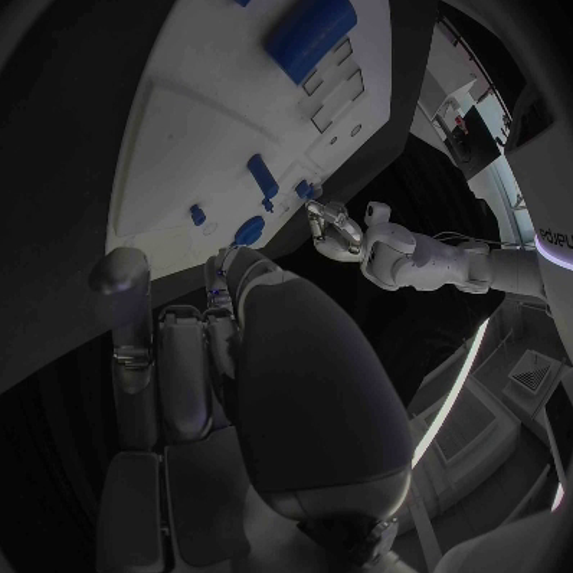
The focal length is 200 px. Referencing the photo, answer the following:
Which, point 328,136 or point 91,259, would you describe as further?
point 328,136

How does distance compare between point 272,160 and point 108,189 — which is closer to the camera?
point 108,189

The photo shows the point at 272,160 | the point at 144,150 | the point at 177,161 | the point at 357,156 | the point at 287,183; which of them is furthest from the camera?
the point at 357,156

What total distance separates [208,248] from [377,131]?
39.3cm

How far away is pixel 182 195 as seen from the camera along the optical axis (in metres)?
0.145

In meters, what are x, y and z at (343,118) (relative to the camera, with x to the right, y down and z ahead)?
(0.080, -0.179, 0.223)

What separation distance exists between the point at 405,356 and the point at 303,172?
0.944 meters

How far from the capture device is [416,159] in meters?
1.132

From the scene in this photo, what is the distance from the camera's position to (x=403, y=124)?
15.45 inches

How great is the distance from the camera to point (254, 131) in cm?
15.0

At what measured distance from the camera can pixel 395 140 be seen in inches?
18.17

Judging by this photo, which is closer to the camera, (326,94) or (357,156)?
(326,94)

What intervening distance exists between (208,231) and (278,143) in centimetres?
13.0

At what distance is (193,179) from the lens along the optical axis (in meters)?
0.143

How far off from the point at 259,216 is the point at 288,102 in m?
0.182

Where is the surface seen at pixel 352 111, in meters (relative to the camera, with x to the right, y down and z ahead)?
(0.092, -0.188, 0.219)

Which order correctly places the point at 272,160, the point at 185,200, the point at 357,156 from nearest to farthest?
the point at 185,200 → the point at 272,160 → the point at 357,156

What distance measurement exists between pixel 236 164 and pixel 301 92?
8.7 cm

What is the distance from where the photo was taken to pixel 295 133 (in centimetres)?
20.6

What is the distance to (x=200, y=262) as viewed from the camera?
1.038ft

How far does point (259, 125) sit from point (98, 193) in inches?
5.80

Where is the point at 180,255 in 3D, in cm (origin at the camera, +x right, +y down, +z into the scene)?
(-14.7, -3.7, 24.6)

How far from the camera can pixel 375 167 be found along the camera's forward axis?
583 millimetres
